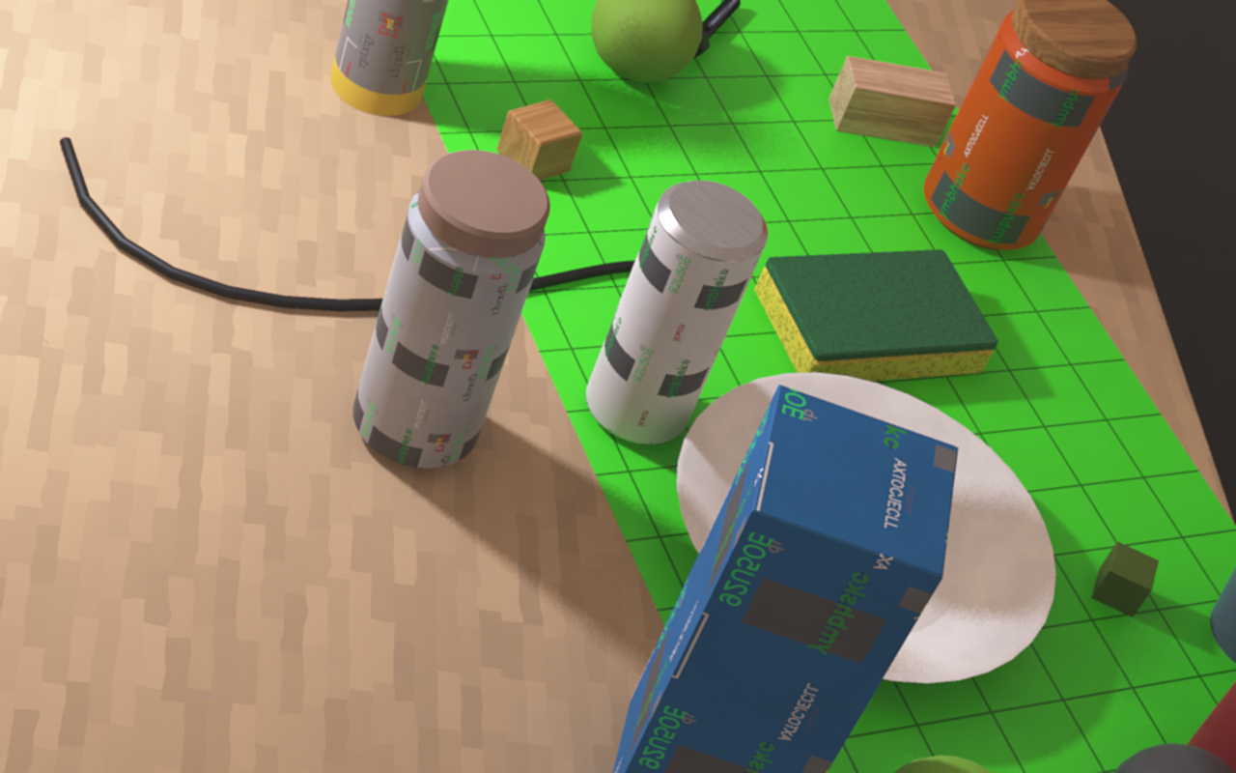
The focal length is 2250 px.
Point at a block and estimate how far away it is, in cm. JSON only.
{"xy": [891, 101], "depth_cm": 131.9}
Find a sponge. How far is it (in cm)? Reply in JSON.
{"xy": [876, 315], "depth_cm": 118.6}
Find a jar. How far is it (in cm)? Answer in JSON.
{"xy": [451, 307], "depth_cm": 97.7}
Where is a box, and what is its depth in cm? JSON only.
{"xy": [796, 595], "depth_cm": 82.9}
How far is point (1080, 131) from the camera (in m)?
1.230
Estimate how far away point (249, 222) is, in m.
1.140
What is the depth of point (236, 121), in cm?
119.1
